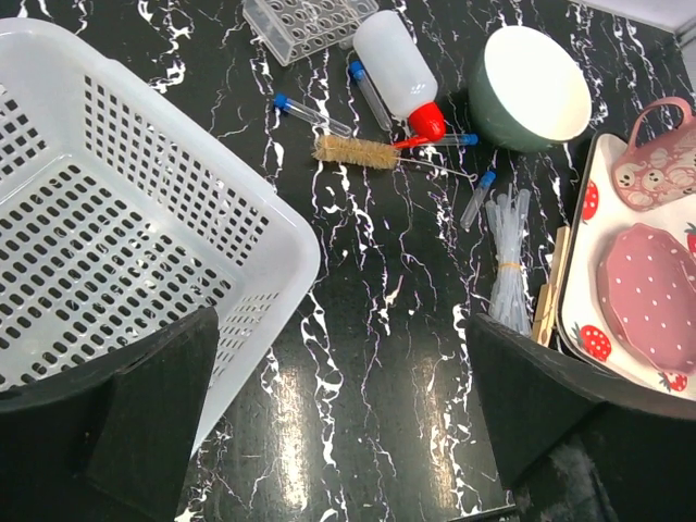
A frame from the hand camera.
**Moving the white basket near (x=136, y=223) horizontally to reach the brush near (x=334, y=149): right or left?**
right

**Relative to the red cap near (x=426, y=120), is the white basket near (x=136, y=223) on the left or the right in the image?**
left

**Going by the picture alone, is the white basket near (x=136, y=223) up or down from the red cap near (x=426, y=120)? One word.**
down

